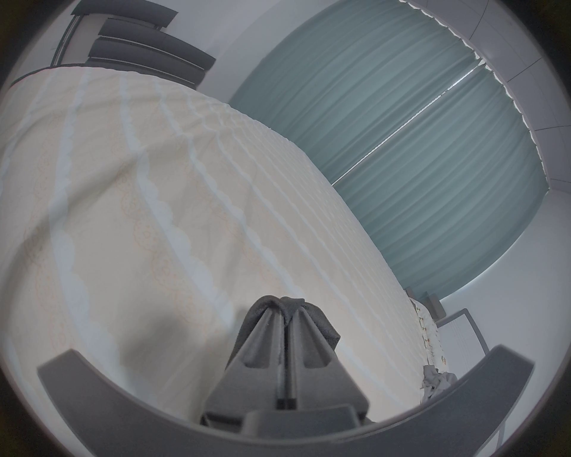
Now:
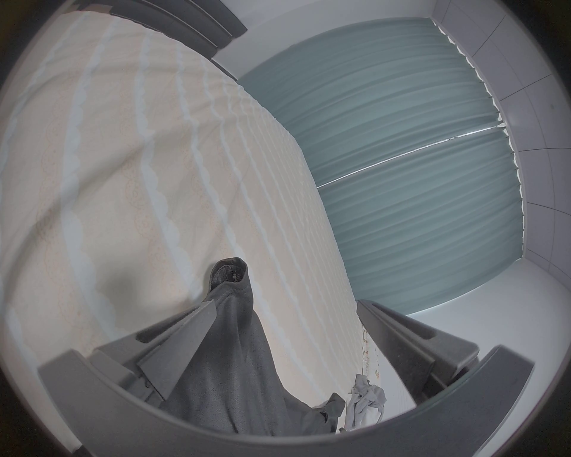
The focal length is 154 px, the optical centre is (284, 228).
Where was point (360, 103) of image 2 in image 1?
[345, 90]
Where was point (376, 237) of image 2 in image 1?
[406, 217]
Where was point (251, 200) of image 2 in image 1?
[268, 200]
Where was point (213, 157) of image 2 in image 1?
[216, 164]
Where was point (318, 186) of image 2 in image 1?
[332, 183]
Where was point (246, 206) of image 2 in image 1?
[264, 206]
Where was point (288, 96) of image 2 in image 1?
[276, 108]
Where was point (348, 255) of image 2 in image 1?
[383, 243]
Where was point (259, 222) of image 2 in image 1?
[283, 221]
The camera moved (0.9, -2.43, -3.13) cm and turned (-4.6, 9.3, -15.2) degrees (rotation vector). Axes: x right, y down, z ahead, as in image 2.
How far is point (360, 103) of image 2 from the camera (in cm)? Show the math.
Same point in image 1: (345, 90)
Lens distortion: too large to triangulate
Depth ≈ 109.6 cm
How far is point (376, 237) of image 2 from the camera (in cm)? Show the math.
Same point in image 1: (406, 217)
Lens distortion: too large to triangulate
Depth ≈ 133.8 cm
